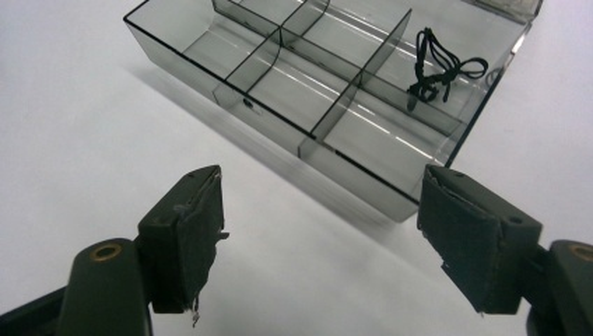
How far does the point at (494, 182) lie from the point of view of this shot in inches?

Depth: 6.6 inches.

Is it more than 20 inches from the camera to the point at (511, 125)?

No.

Is the point at (339, 188) nearer to the camera than the point at (179, 196), or the other way round?

Closer: the point at (179, 196)

Which is nearer to the camera, would you say: the point at (476, 90) or the point at (34, 266)?

The point at (34, 266) is in front.

How much distance separates the camera from the point at (325, 59) in inches?

Estimated at 7.4 inches.

